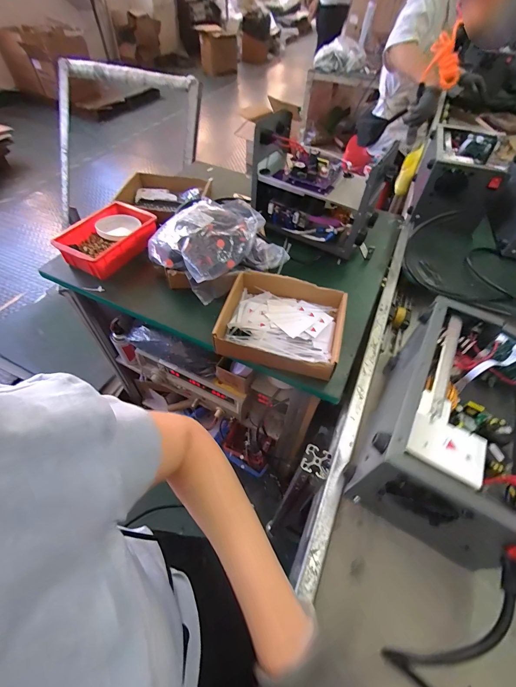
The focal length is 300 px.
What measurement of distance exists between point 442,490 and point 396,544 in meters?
0.150

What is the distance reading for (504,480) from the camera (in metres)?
0.325

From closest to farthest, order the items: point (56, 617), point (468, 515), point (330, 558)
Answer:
point (56, 617), point (468, 515), point (330, 558)

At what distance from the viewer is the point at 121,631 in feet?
0.612

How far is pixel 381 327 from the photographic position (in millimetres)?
617

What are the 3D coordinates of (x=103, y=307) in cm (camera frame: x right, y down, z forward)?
(-46.7, -10.9, 91.8)

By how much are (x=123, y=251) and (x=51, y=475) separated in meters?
0.615

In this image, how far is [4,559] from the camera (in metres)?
0.136

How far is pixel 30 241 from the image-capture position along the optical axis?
208.7 centimetres

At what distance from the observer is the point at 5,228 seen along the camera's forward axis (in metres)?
2.067

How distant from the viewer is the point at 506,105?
1.785 m

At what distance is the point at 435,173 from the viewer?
76.7 cm

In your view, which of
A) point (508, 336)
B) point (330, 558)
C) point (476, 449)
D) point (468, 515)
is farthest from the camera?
point (508, 336)

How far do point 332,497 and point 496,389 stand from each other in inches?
11.49

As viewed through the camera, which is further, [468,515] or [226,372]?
[226,372]

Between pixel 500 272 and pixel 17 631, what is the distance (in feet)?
3.113

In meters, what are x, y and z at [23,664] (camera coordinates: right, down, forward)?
(-0.108, 0.149, 0.141)

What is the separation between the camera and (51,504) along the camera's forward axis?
0.507 feet

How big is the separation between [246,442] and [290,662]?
85.7cm

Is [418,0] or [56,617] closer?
[56,617]

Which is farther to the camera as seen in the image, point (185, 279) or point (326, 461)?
point (185, 279)

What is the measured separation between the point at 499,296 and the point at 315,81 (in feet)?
7.312

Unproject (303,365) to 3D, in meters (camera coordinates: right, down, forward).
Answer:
(0.076, 0.037, 0.508)
